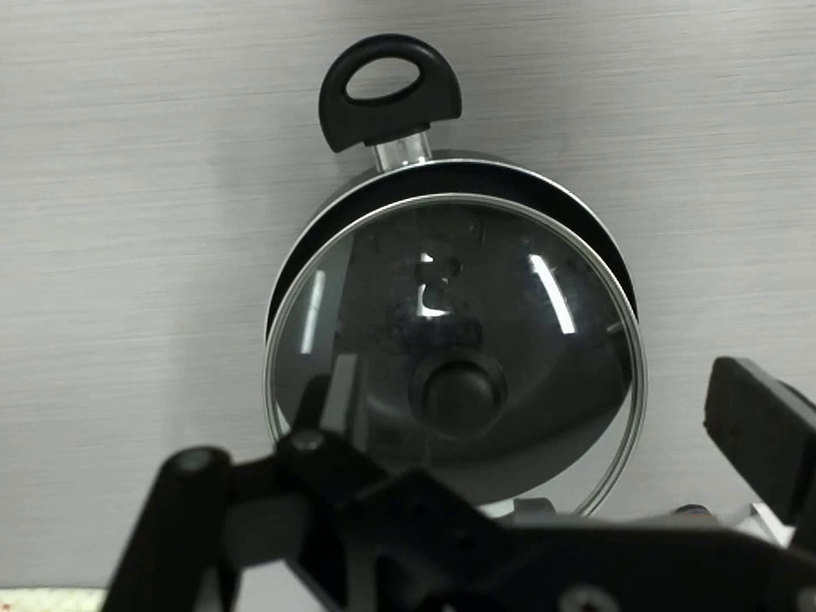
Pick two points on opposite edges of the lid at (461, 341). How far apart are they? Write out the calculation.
Real span ≈ 24.3 cm
Edge pixels: (291, 285), (642, 402)
Apparent span = √((642 - 291)² + (402 - 285)²) = 370 px
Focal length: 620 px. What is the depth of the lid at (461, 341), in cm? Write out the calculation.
Depth = focal length × real span / apparent span = 620 × 24.3 / 370 = 40.7 cm
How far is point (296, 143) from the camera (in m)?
0.462
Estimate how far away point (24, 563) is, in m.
0.582
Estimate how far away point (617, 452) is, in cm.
42.7
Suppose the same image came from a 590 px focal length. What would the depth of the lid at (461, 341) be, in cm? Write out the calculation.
Depth = focal length × real span / apparent span = 590 × 24.3 / 370 = 38.7 cm
